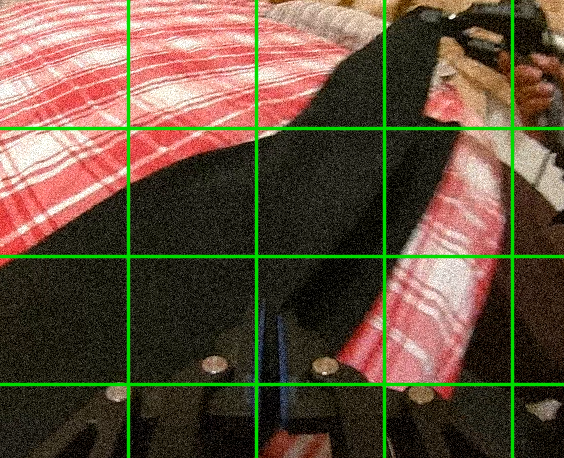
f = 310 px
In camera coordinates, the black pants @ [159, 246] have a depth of 15.7 cm.
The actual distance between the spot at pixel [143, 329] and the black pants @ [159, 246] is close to 4.8 cm.
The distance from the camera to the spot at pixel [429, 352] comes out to 18.1 cm.
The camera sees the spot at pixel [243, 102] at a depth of 32.5 cm.
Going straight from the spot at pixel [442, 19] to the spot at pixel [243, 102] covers 26.0 cm.
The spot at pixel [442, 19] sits 26.3 cm from the camera.
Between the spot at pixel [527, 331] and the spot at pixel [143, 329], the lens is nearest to the spot at pixel [143, 329].
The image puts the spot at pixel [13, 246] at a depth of 13.6 cm.
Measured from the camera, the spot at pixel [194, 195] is 18.5 cm away.
